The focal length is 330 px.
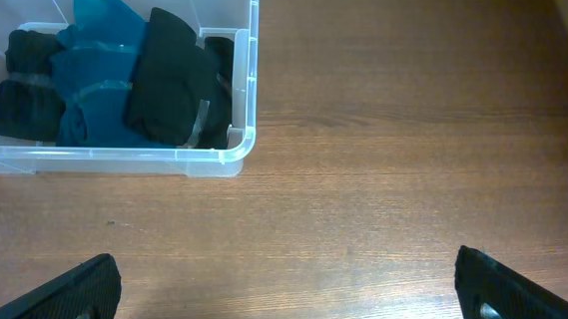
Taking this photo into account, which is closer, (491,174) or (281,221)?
(281,221)

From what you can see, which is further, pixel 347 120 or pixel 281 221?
pixel 347 120

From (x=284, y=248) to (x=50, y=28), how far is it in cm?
48.7

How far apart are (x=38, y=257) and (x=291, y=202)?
12.67 inches

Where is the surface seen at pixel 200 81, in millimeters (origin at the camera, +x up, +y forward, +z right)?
(92, 376, -99)

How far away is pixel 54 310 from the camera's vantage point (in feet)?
0.217

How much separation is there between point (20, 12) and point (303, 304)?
576 millimetres

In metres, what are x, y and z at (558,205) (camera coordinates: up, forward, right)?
(-0.065, 0.462, 0.382)

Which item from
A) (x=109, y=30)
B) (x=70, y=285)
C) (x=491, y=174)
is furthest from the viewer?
(x=491, y=174)

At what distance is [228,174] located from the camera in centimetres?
43.1

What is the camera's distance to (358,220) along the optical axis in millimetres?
432

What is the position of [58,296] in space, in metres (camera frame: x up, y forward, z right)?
(-0.030, 0.068, -0.049)

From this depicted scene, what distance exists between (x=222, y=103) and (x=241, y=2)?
0.574 feet

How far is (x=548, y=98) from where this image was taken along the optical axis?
1.704 ft

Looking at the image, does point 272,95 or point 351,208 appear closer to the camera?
point 351,208

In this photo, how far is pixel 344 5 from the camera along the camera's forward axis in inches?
21.63

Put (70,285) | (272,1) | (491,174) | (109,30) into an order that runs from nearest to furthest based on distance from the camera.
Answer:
(70,285) → (109,30) → (491,174) → (272,1)

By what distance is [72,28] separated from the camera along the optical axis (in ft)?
1.330

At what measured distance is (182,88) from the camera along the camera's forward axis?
360mm

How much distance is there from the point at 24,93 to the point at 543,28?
812 millimetres

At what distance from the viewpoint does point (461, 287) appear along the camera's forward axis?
0.290ft

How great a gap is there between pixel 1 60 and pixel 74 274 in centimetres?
52.7

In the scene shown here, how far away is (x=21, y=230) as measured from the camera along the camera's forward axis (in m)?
0.394
